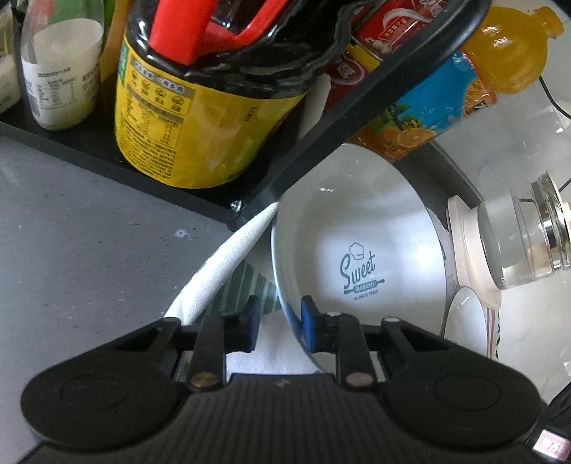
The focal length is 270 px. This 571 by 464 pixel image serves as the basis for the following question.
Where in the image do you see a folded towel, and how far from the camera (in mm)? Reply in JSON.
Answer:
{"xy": [221, 264], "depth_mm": 135}

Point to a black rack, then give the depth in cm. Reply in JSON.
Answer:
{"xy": [107, 150], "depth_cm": 12.9}

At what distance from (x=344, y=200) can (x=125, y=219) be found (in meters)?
0.177

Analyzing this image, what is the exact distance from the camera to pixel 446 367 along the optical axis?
0.058m

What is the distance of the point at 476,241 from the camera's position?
0.310m

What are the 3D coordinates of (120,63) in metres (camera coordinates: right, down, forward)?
(-0.073, -0.079, 0.083)

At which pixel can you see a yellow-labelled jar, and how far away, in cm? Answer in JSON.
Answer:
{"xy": [200, 118], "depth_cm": 9.5}

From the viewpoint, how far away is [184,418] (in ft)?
0.144

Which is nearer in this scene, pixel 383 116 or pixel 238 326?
pixel 238 326

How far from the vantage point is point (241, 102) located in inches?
3.59

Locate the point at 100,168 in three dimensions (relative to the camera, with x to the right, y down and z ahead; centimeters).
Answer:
(-11.5, -4.5, 13.5)

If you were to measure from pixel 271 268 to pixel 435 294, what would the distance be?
17.2 centimetres

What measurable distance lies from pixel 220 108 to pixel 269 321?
0.131m

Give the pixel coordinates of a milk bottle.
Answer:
(61, 64)

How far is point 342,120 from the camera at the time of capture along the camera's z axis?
85 mm

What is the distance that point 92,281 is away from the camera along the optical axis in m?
0.127

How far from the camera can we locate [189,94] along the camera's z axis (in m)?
0.084

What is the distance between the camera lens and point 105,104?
13.3 centimetres

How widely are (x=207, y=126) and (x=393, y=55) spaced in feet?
0.251

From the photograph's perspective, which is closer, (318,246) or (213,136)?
(213,136)

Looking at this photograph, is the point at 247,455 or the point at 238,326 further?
the point at 238,326
